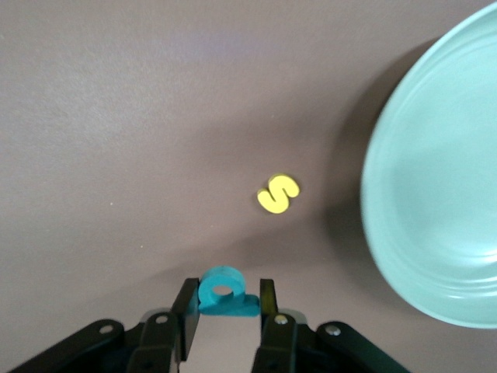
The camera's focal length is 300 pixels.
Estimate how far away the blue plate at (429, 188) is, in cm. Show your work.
True size ≈ 15.8 cm
Edge pixels: (429, 50), (429, 314)
Apparent size = 314 - 50 = 264 px
Depth = focal length · true size / apparent size = 300 · 15.8 / 264 = 18.0 cm
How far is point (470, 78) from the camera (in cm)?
17.6
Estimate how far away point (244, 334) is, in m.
0.220
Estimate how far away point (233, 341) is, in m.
0.221
